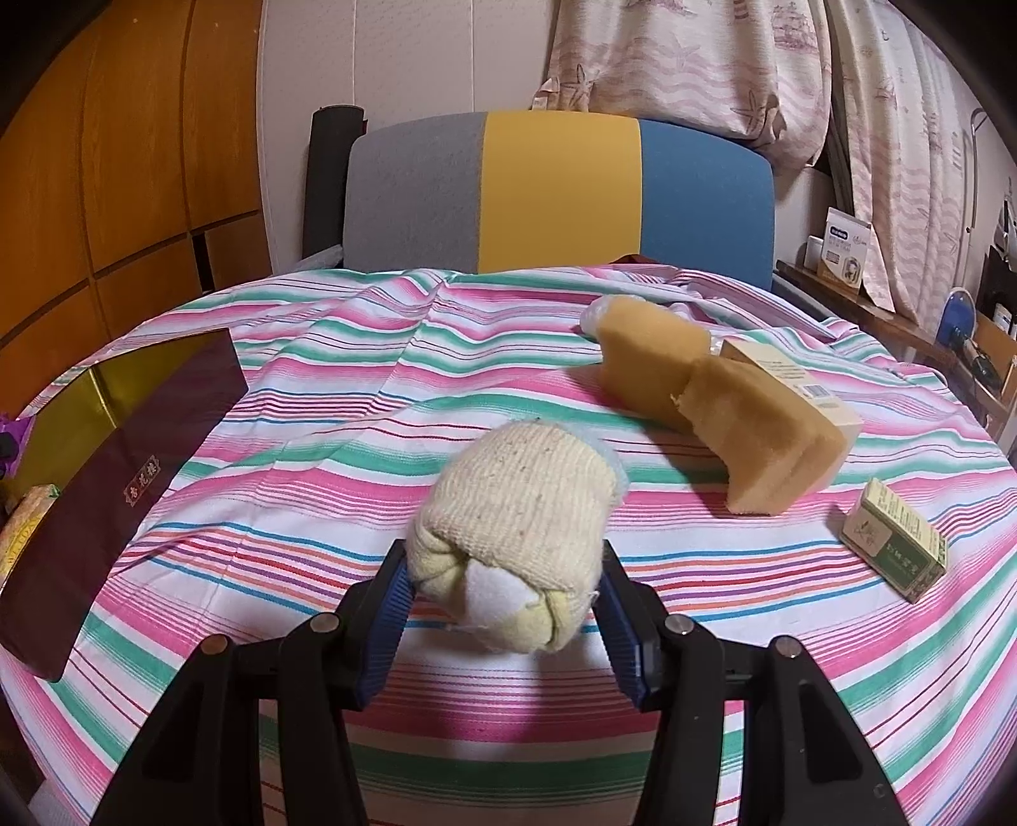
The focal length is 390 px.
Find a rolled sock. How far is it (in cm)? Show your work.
Location: (515, 528)
Edges: (420, 506), (602, 557)
Apparent size = √((602 − 420)² + (557 − 506)²) = 189 px
Physical size ≈ 4.8 cm
Distance from the camera = focal length × physical size ÷ apparent size = 390 × 4.8 ÷ 189 = 9.9 cm
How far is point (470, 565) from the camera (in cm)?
8.8
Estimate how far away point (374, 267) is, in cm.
90.3
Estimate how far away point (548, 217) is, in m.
0.78
